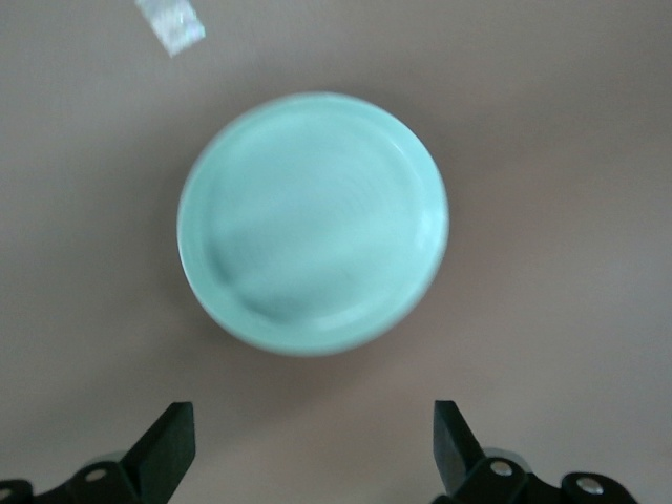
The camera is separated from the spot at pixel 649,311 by 41.9 centimeters.
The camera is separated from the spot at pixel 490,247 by 33.5 centimeters.
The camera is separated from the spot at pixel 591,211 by 34.7 centimeters.
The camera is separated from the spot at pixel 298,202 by 27.7 centimeters.
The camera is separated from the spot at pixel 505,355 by 38.8 centimeters.
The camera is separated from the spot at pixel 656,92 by 31.8 centimeters.
